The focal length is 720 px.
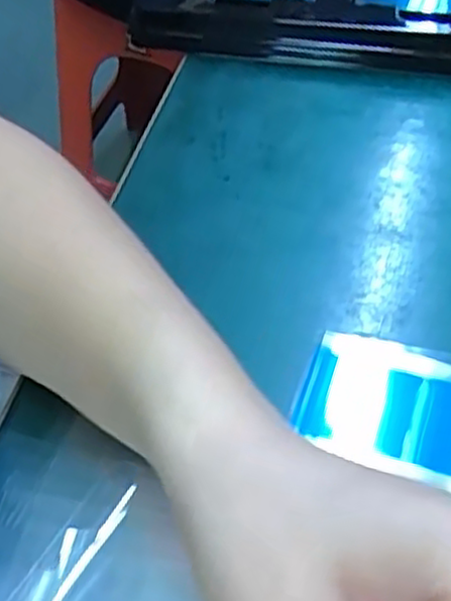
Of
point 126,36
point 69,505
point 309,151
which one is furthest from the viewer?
point 126,36

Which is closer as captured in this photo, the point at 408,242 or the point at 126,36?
the point at 408,242

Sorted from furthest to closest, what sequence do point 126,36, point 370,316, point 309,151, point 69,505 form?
point 126,36, point 309,151, point 370,316, point 69,505

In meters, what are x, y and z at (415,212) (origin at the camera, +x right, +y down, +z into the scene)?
(0.096, -0.044, 0.363)

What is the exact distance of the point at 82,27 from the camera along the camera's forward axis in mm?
1019

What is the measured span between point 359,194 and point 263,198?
50mm

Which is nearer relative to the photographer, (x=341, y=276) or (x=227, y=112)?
(x=341, y=276)

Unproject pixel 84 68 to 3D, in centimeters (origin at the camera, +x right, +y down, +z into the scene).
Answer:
(-20.2, -33.4, 107.4)

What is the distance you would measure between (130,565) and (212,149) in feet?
0.725

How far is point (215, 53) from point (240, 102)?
0.040m

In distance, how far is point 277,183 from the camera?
38.1 centimetres

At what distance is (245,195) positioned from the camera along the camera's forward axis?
1.234 feet

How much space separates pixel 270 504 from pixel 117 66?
126.7 cm

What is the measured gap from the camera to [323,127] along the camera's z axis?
0.405m

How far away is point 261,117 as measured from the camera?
41.0 cm

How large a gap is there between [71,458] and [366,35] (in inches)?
11.28

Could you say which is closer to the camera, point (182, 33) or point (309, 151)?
point (309, 151)

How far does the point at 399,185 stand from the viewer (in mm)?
374

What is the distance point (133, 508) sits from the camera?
0.914ft

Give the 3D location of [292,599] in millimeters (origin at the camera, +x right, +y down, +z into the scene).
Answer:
(15, 69, 160)

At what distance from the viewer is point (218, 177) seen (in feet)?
1.262

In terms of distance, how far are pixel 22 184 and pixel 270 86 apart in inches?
7.42

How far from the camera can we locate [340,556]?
0.531ft
